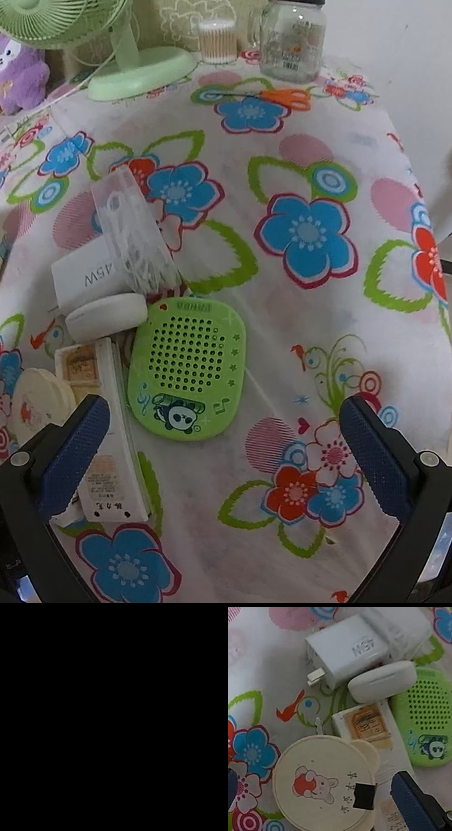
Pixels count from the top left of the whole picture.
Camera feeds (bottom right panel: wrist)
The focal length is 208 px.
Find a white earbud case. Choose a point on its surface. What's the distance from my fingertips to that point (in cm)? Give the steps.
Where the fingertips would meet: pixel (313, 767), depth: about 13.1 cm
White earbud case: pixel (380, 681), depth: about 14.2 cm
Ahead = object depth - fingertip depth = 14.2 - 13.1 = 1.1 cm
Right of the fingertips: about 4.8 cm
Down from the fingertips: about -5.7 cm
Straight-line distance = sqrt(ahead^2 + right^2 + down^2) = sqrt(1.1^2 + 4.8^2 + (-5.7)^2) = 7.5 cm
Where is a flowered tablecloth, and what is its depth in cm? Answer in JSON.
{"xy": [251, 653], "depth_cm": 18.3}
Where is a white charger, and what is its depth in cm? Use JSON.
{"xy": [345, 649], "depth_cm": 15.8}
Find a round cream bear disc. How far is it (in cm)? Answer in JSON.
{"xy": [321, 788], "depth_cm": 13.6}
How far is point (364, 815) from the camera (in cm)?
12.6
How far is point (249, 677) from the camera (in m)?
0.177
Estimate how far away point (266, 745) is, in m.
0.163
